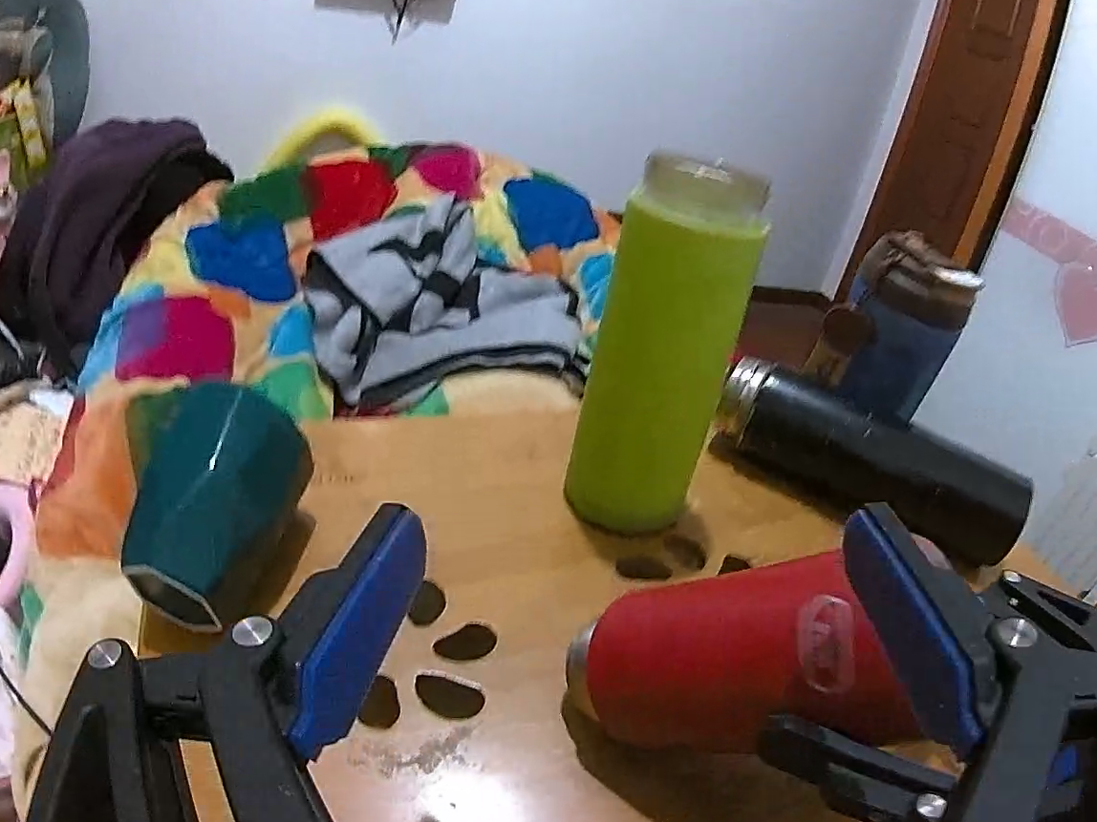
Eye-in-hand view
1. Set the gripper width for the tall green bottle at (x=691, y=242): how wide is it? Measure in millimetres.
59 millimetres.
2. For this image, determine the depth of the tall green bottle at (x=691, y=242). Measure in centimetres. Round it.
23 centimetres.
